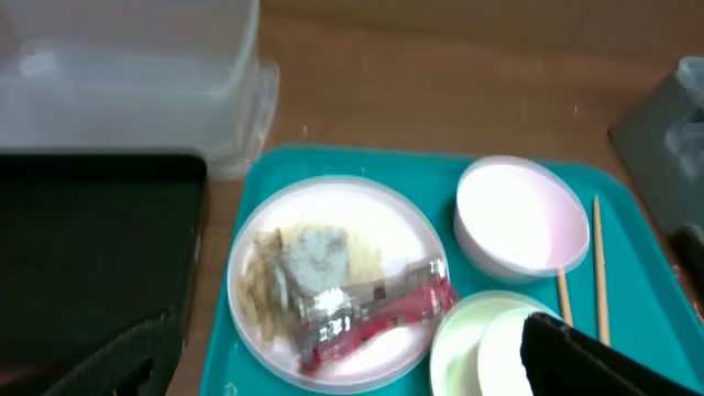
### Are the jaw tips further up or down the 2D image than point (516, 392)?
Up

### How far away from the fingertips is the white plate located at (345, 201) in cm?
About 26.5 centimetres

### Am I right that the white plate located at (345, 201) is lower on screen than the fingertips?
No

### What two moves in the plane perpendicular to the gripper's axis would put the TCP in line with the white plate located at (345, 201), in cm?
0.7 centimetres left and 8.8 centimetres down

